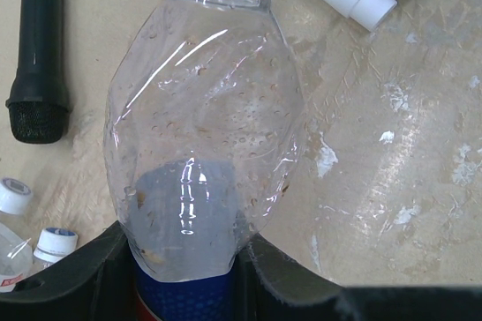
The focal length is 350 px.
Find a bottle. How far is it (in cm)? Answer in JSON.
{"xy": [206, 101], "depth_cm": 8.2}
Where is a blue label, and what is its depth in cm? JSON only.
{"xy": [184, 317], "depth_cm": 10.0}
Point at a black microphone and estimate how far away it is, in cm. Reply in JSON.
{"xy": [37, 103], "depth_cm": 27.8}
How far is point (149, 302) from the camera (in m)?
0.101
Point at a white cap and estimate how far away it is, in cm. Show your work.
Pixel: (10, 196)
Endpoints: (2, 210), (17, 180)
Size in the image = √((17 - 2)² + (210 - 180)²) = 34 px
True size ≈ 2.7 cm
Depth = focal length · true size / size in the image = 350 · 2.7 / 34 = 27.8 cm
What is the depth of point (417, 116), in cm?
25.3
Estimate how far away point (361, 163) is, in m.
0.260
